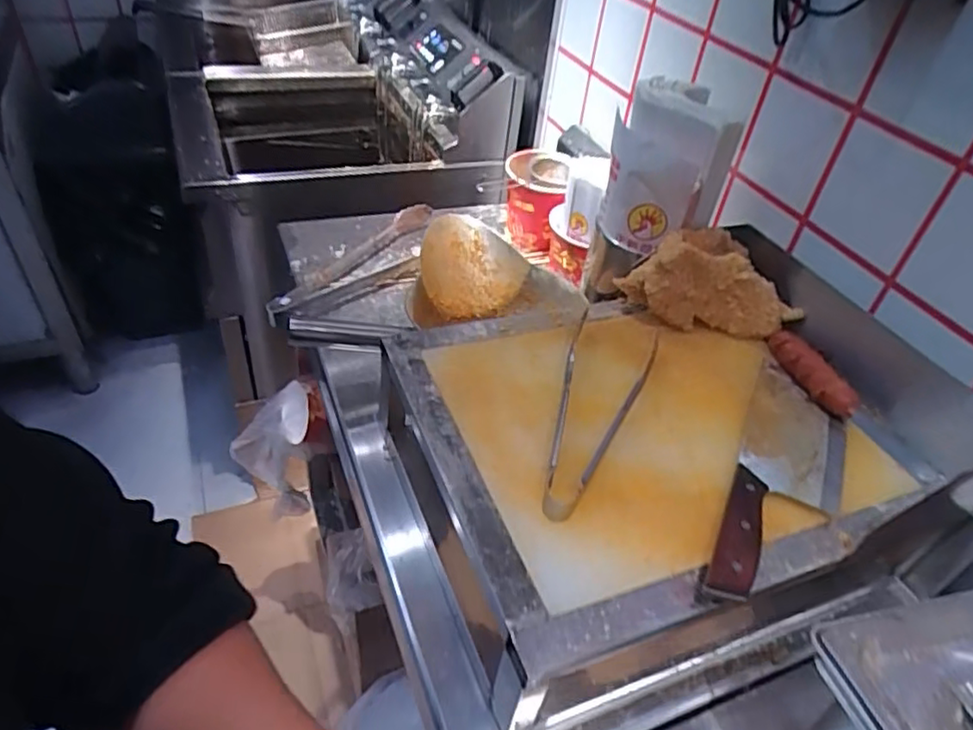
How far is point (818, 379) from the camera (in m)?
0.607
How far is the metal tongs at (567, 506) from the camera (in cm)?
55.7
